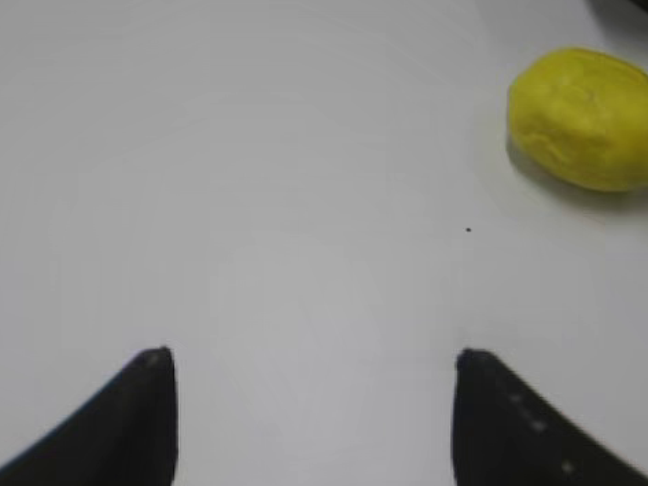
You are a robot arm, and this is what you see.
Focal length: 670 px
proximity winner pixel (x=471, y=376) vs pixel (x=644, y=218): pixel (x=471, y=376)
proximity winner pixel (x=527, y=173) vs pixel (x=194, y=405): pixel (x=194, y=405)
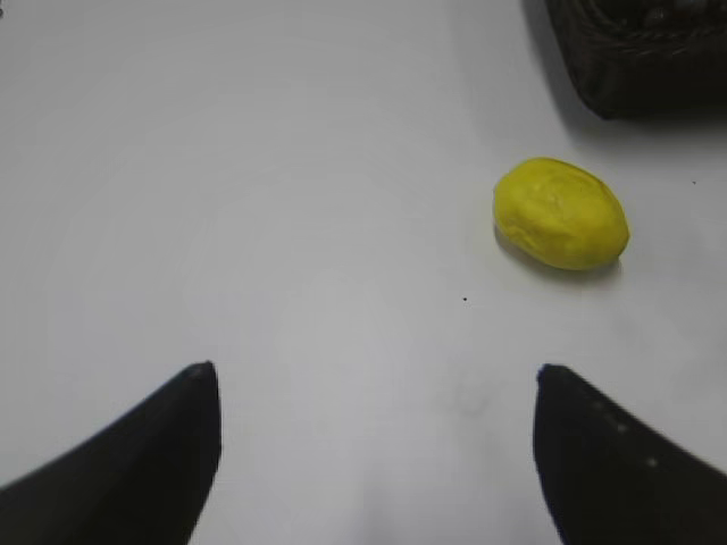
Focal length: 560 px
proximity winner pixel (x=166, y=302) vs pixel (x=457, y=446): pixel (x=457, y=446)
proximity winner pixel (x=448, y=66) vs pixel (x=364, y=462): pixel (x=364, y=462)
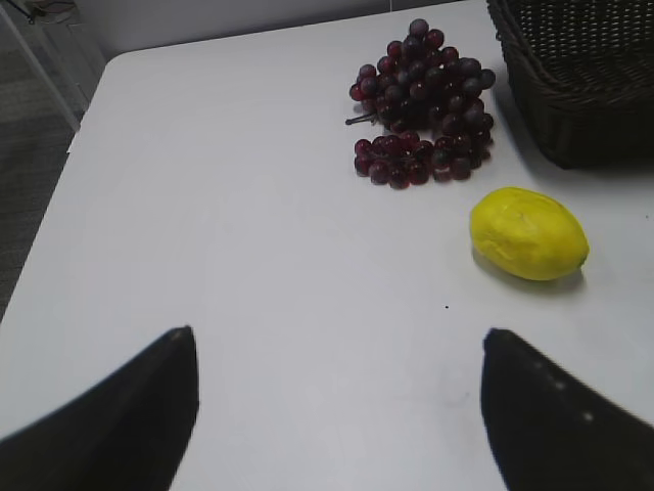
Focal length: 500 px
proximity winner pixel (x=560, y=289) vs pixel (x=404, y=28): pixel (x=560, y=289)
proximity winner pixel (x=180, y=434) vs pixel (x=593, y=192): pixel (x=180, y=434)
